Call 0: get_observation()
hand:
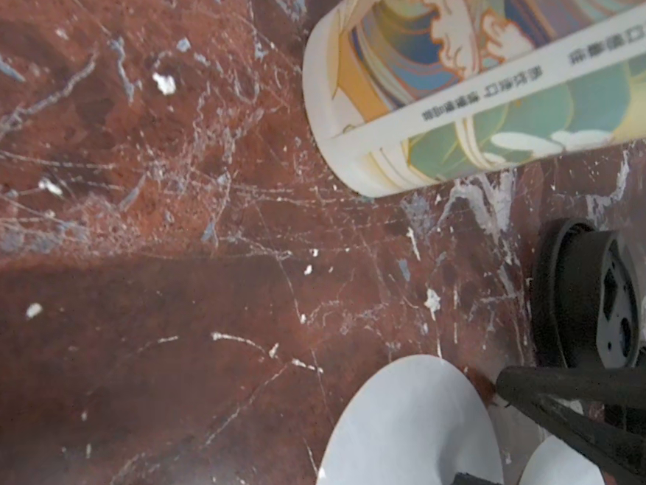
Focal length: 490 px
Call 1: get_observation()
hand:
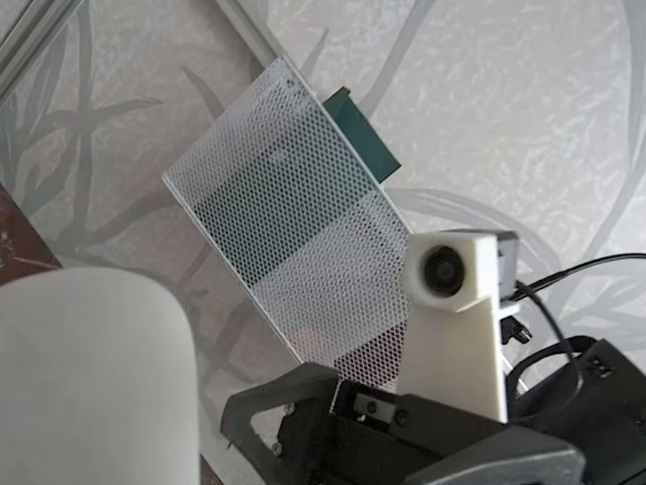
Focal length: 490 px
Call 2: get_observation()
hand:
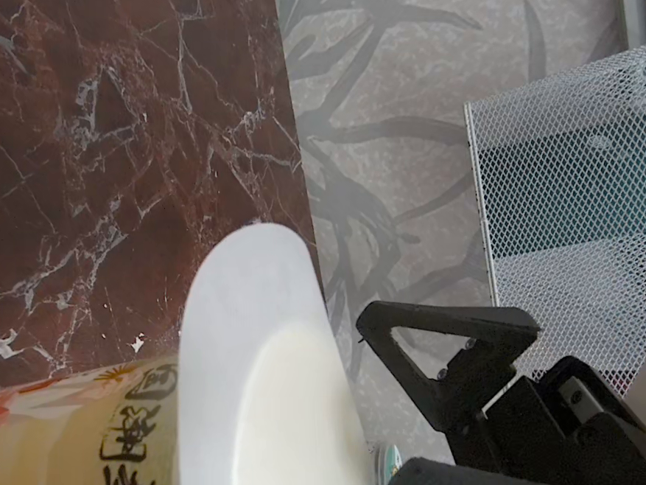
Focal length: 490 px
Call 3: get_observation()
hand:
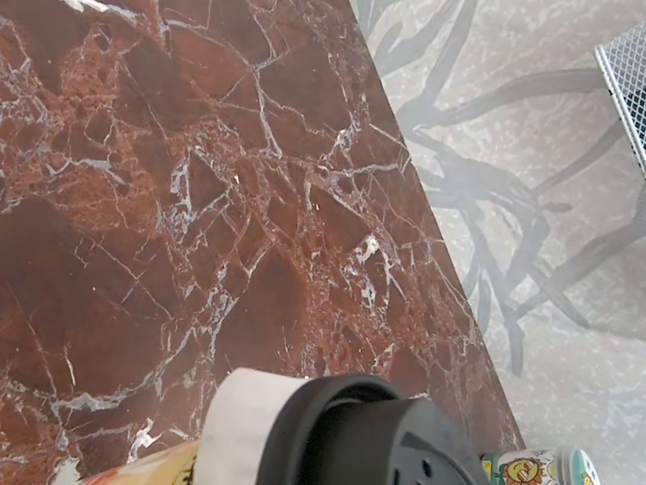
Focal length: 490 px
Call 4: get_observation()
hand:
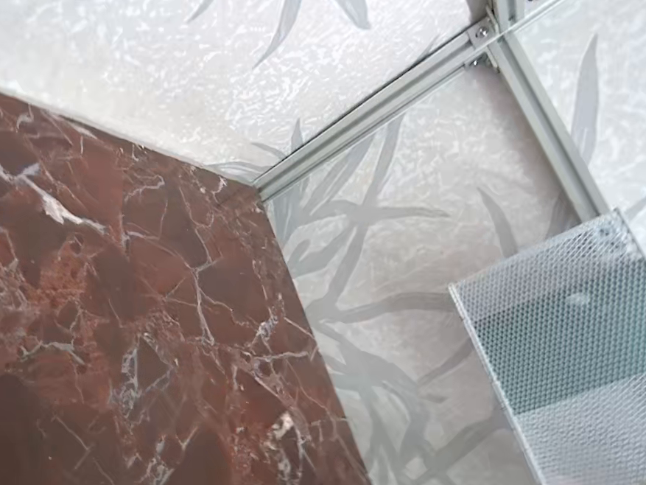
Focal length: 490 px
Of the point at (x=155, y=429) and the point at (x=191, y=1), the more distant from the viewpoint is the point at (x=191, y=1).
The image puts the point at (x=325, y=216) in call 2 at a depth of 77.8 centimetres.
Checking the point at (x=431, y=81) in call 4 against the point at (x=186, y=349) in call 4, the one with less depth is the point at (x=186, y=349) in call 4.
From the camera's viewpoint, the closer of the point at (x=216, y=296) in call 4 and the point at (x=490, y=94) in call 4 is the point at (x=216, y=296) in call 4.
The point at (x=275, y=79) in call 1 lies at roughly 53.6 centimetres from the camera.
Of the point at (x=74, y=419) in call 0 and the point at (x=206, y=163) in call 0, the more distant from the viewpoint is the point at (x=206, y=163) in call 0.
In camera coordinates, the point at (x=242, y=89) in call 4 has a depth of 63.6 centimetres.
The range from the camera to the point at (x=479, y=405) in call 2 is 26.4 centimetres.
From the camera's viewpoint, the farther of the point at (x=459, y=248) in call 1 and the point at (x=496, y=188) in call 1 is the point at (x=496, y=188) in call 1.
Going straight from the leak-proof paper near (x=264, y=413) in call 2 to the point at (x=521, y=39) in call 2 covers 67.8 centimetres.
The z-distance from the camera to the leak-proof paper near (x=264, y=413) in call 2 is 11.7 centimetres.
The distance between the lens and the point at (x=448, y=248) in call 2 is 73.4 centimetres.
